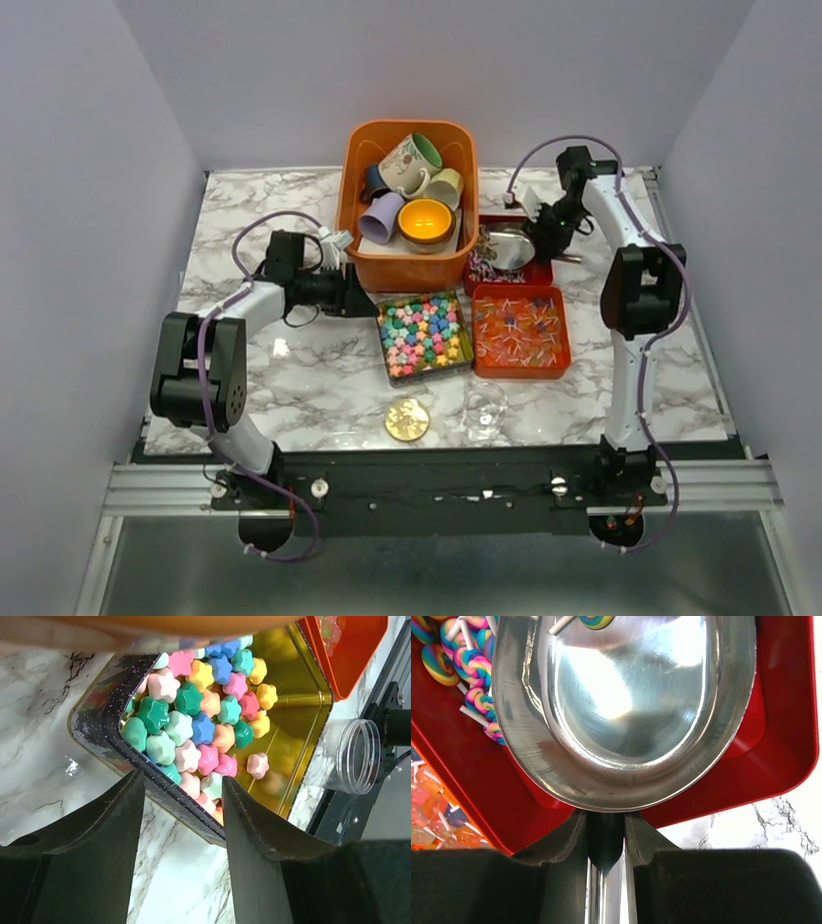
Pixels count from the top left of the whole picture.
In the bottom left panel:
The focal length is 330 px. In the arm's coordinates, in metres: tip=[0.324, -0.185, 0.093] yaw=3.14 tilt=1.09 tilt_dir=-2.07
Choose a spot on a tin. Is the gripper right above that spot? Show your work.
Tin: pixel (98, 718)
Going straight down, the gripper lands at: (103, 773)
Gap right in the picture ≈ -0.023 m
Gap up in the picture ≈ 0.032 m
Picture right, in the arm's axes = (cos(yaw), sin(yaw)) = (cos(3.14), sin(3.14)) = (-1.000, 0.002)
Picture up, in the arm's axes = (-sin(yaw), cos(yaw)) = (-0.002, -1.000)
Move = gap right × picture right + gap up × picture up = -0.023 × (-1.000, 0.002) + 0.032 × (-0.002, -1.000) = (0.023, -0.032) m
Target = tip + move = (0.324, -0.185) + (0.023, -0.032) = (0.347, -0.217) m
Length of the move = √(0.023² + (-0.032)²) = 0.039 m
Lined up (within 0.02 m)? 0.039 ≥ 0.02, so no
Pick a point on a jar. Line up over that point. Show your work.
Jar: pixel (355, 755)
Going straight down, the gripper lands at: (103, 773)
Gap right in the picture ≈ 0.267 m
Gap up in the picture ≈ 0.008 m
Picture right, in the arm's axes = (cos(yaw), sin(yaw)) = (cos(3.14), sin(3.14)) = (-1.000, 0.002)
Picture up, in the arm's axes = (-sin(yaw), cos(yaw)) = (-0.002, -1.000)
Move = gap right × picture right + gap up × picture up = 0.267 × (-1.000, 0.002) + 0.008 × (-0.002, -1.000) = (-0.267, -0.007) m
Target = tip + move = (0.324, -0.185) + (-0.267, -0.007) = (0.057, -0.192) m
Length of the move = √((-0.267)² + (-0.007)²) = 0.267 m
Lined up to begin with (within 0.02 m)? 0.267 ≥ 0.02, so no
